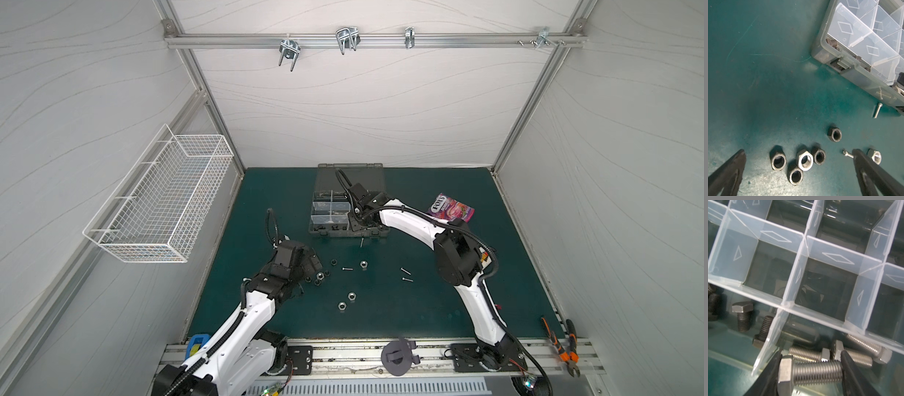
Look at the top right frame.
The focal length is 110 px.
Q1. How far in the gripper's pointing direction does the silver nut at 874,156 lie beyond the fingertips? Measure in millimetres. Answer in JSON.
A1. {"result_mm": 80}

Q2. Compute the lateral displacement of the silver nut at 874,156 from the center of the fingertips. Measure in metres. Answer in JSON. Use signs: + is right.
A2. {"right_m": 0.151}

